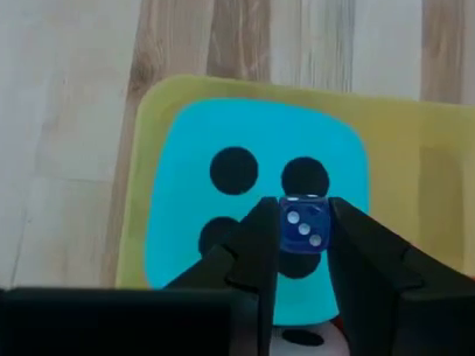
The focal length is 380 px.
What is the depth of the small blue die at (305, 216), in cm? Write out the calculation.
Actual size ~ 1.5 cm
Edge pixels: (305, 196), (305, 252)
Size in pixels = 252 - 196 = 56 px
Depth = focal length * actual size / size in pixels = 380 * 1.5 / 56 = 10.2 cm
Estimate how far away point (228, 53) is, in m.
0.226
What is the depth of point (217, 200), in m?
0.132
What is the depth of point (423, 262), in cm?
6.7
